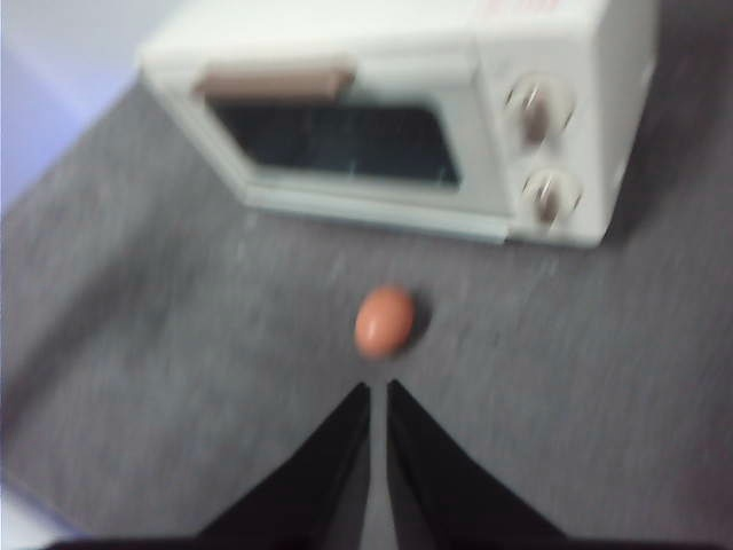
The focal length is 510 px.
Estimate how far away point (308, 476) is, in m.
0.080
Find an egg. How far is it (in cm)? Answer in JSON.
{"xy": [385, 322], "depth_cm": 38.8}
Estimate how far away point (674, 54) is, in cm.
49.6
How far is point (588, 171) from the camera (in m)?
0.321
